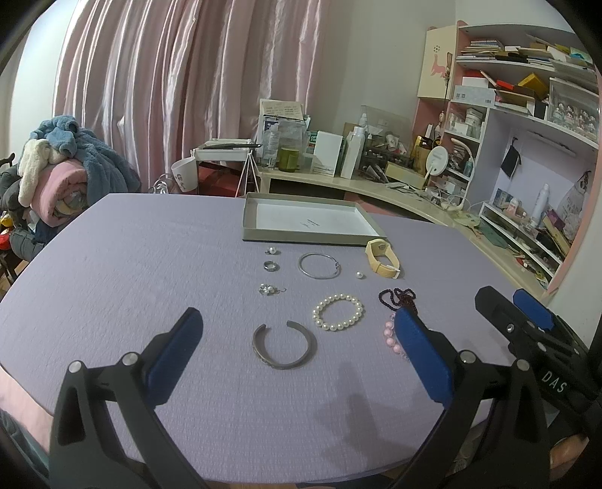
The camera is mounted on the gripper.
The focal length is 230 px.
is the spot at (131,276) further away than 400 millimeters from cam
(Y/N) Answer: N
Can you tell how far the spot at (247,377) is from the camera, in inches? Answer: 8.1 inches
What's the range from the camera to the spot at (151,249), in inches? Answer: 13.7 inches
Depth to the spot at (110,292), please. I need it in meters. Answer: 0.248 meters
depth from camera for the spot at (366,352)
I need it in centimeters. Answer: 25.4 centimeters
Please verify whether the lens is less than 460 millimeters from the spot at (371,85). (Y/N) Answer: N
